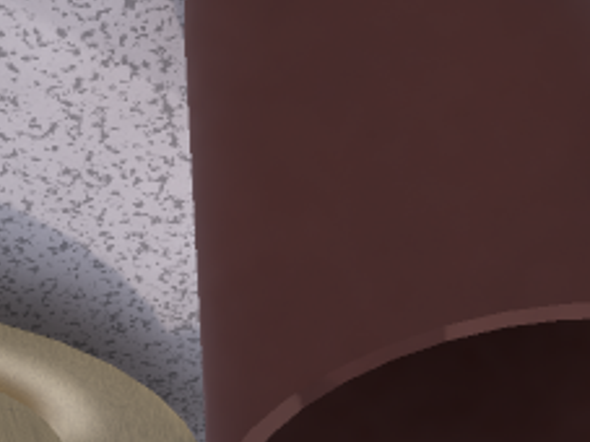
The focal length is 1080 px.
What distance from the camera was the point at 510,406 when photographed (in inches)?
8.02

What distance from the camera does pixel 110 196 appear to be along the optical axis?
10.02 inches

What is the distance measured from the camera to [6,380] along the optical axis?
0.949ft

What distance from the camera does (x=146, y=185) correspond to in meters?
0.253

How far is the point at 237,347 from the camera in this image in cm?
14.4

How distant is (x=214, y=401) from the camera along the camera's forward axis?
0.149 m
